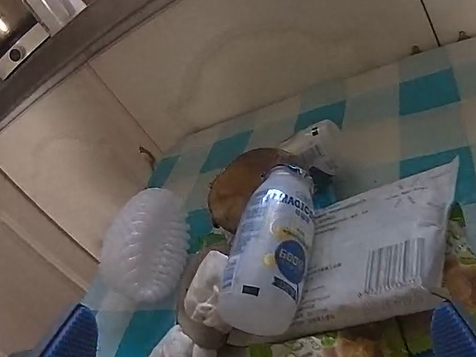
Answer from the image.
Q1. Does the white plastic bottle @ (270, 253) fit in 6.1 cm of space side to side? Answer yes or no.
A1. Yes.

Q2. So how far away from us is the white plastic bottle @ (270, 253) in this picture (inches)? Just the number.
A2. 8.3

